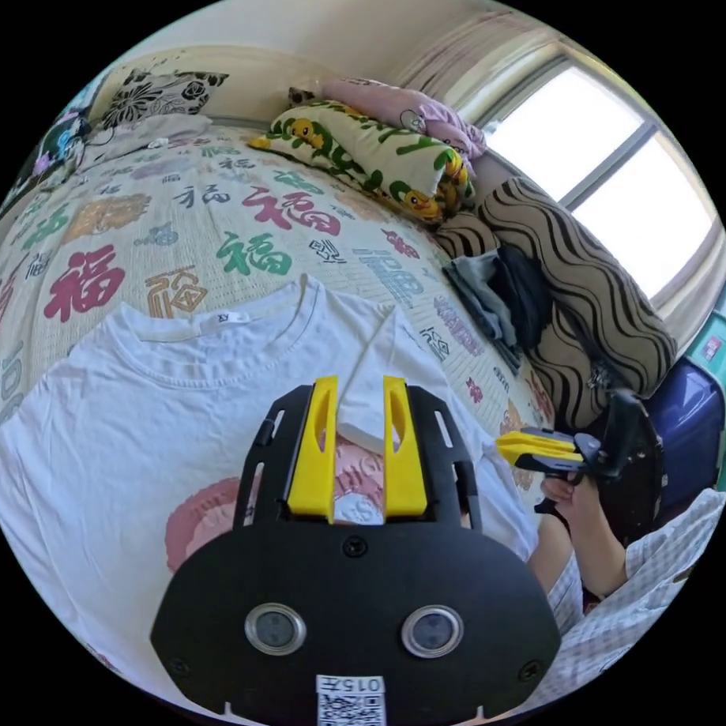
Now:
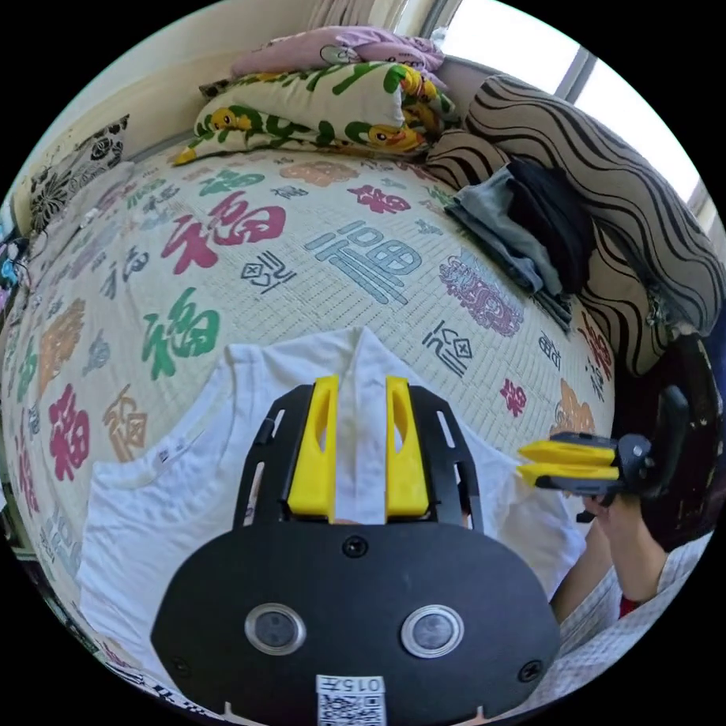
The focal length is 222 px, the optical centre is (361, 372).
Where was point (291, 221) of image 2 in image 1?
[344, 231]
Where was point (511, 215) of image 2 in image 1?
[489, 283]
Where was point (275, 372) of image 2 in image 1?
[331, 304]
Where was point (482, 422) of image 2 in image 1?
[454, 393]
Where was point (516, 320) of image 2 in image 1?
[479, 349]
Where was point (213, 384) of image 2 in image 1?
[285, 292]
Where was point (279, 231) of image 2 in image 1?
[336, 233]
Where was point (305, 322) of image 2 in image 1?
[350, 289]
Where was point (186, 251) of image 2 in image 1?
[265, 211]
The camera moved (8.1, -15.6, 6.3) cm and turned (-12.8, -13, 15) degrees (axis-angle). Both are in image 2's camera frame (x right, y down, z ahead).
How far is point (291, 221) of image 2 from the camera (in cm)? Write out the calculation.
Same point in image 1: (344, 231)
Lens distortion: too large to triangulate
Depth by eye: about 32.3 cm
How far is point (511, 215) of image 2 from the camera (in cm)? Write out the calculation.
Same point in image 1: (489, 283)
Lens distortion: too large to triangulate
Depth by eye: about 37.0 cm
